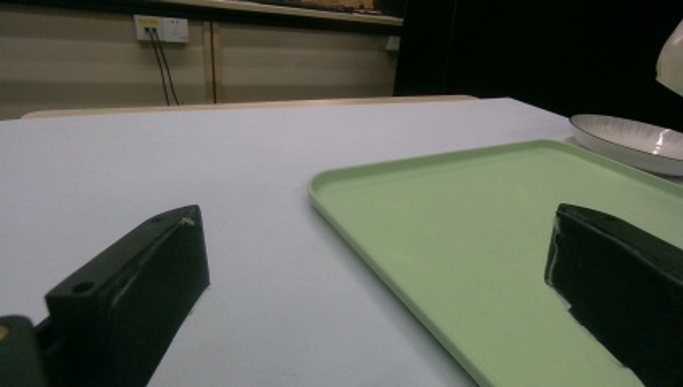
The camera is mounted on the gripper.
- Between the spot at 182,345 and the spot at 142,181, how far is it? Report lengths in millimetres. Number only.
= 167
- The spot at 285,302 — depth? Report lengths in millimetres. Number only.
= 187
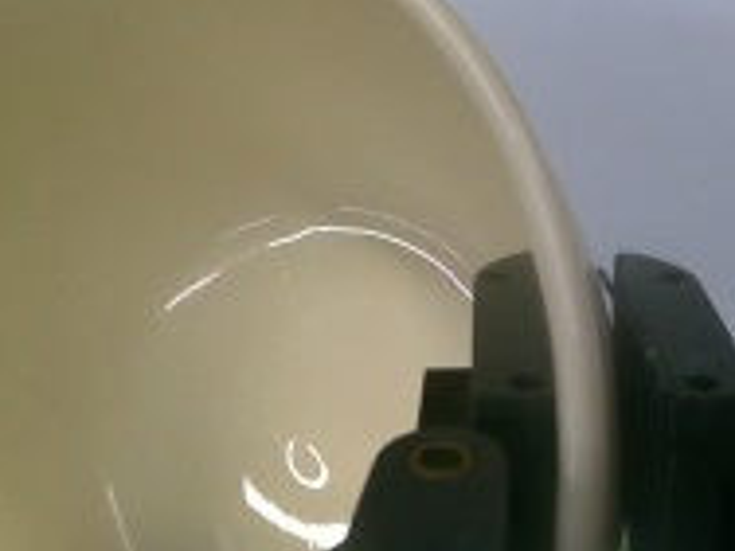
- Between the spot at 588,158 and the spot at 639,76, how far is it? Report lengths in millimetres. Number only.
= 29
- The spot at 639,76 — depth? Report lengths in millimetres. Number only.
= 225
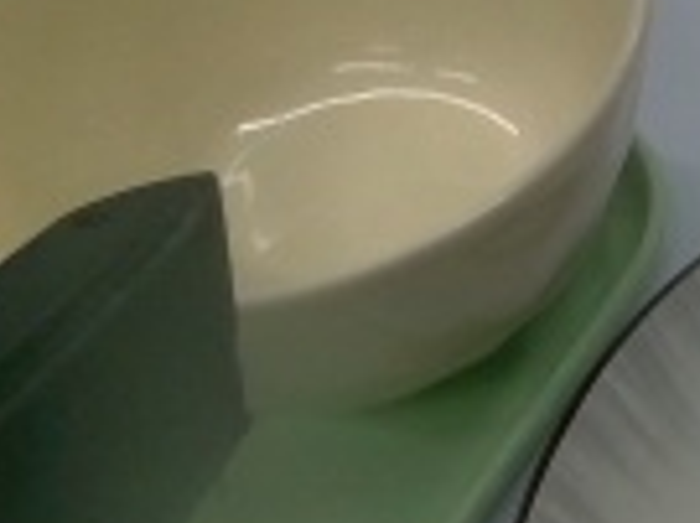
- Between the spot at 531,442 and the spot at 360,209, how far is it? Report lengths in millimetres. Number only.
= 69
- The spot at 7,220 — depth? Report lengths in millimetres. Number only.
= 209
